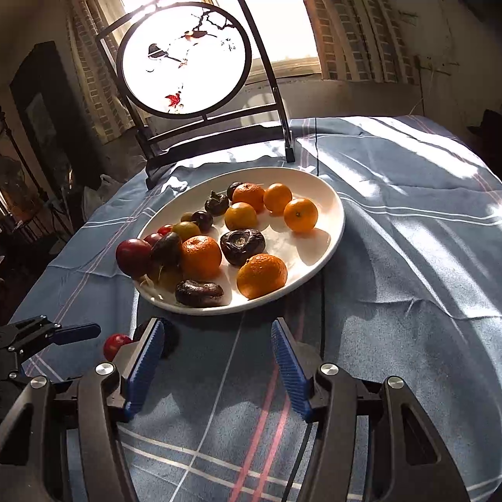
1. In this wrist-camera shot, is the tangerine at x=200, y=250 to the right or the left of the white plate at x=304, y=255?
left
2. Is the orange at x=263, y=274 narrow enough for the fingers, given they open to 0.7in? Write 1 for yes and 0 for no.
0
